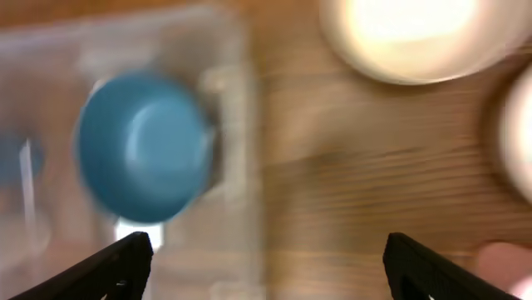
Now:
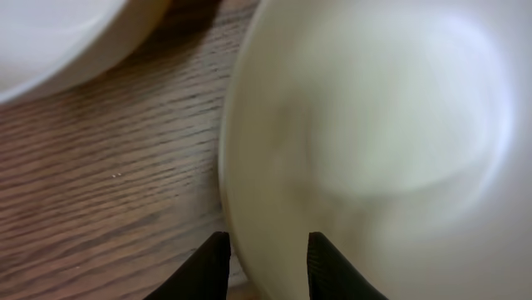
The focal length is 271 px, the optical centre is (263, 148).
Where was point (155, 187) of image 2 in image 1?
[416, 134]
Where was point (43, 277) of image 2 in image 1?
[347, 167]
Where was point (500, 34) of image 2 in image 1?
out of view
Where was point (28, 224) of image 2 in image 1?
[350, 140]
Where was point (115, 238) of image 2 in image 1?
[388, 155]
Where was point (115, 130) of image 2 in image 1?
[406, 104]
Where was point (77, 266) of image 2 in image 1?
[365, 165]
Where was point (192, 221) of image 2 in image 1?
[430, 154]
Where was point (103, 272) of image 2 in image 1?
[376, 171]
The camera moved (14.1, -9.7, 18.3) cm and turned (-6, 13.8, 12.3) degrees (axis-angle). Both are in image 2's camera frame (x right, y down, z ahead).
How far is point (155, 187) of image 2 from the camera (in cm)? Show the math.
In image 1: (416, 134)
Lens distortion: small
With the camera's turn undone = (416, 134) rotated by (6, -13.8, -12.3) degrees = (332, 85)
Shift in x = 332 - 155 = 177 px
Pixels from centre = 332 - 263 = 69 px
Depth = (focal length × move right - pixels from centre × move ahead) / shift = (271 × 14.1 - 69 × 18.3) / 177 = (3821.1 - 1262.7) / 177 = 2558.4 / 177 = 14.5 cm
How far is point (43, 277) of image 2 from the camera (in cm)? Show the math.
In image 1: (347, 167)
Lens distortion: small
With the camera's turn undone = (347, 167) rotated by (6, -13.8, -12.3) degrees = (279, 128)
Shift in x = 279 - 43 = 236 px
Pixels from centre = 279 - 263 = 16 px
Depth = (focal length × move right - pixels from centre × move ahead) / shift = (271 × 14.1 - 16 × 18.3) / 236 = (3821.1 - 292.8) / 236 = 3528.3 / 236 = 15.0 cm
